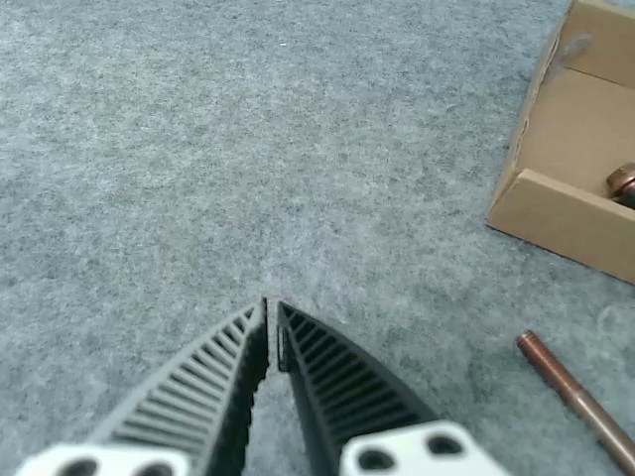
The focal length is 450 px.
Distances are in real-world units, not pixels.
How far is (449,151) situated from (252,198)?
0.352 feet

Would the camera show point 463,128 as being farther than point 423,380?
Yes

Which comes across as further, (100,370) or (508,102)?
(508,102)

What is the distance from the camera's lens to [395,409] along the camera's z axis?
8.8 centimetres

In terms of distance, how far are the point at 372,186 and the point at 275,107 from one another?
0.07 m

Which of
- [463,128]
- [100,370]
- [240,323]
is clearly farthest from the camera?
[463,128]

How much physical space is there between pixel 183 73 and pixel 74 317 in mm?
147

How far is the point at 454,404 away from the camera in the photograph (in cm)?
17.3

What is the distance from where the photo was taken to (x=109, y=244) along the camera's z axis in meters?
0.20

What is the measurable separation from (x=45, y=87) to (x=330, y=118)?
160mm

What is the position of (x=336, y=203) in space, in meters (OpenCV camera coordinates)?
(0.009, -0.018, 0.215)

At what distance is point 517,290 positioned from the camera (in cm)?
20.0

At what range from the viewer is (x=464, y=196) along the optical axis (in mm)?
224

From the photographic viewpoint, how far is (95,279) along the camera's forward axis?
19.2 cm

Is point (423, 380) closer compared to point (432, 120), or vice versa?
point (423, 380)

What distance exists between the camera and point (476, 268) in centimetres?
20.4

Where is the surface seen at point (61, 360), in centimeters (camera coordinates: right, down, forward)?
(-10.0, 4.7, 17.5)

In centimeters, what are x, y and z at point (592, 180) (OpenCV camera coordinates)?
(14.1, -3.1, 23.1)

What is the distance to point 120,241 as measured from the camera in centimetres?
20.1

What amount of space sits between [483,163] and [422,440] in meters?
0.19

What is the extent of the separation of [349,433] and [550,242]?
16.6 centimetres

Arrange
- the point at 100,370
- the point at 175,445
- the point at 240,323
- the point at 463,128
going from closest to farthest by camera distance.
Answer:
the point at 175,445
the point at 240,323
the point at 100,370
the point at 463,128

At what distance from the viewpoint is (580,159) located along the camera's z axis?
240 mm
